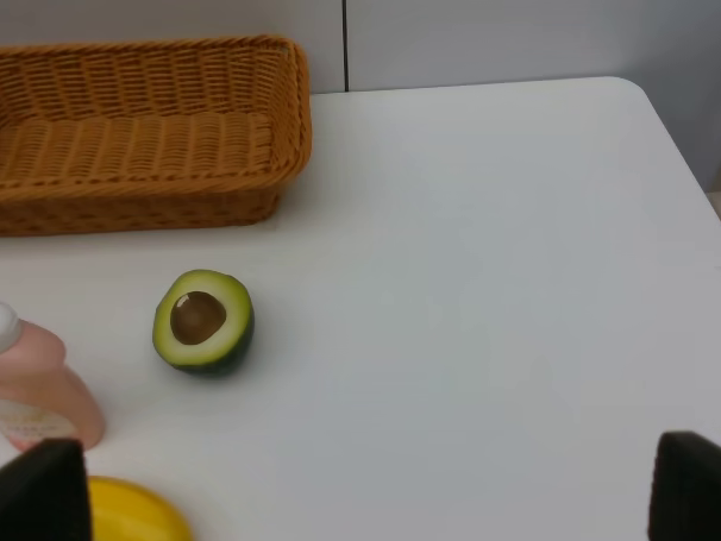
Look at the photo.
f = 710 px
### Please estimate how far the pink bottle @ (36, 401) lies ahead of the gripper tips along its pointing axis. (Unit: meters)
0.234 meters

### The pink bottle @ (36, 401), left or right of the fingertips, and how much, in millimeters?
Left by 170 millimeters

